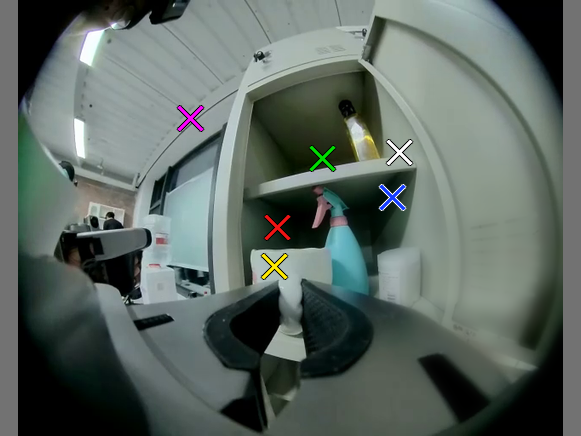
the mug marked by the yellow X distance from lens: 12 cm
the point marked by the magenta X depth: 129 cm
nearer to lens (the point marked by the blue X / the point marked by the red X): the point marked by the blue X
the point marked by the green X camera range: 51 cm
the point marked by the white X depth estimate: 16 cm
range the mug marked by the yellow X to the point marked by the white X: 26 cm
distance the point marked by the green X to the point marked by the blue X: 36 cm
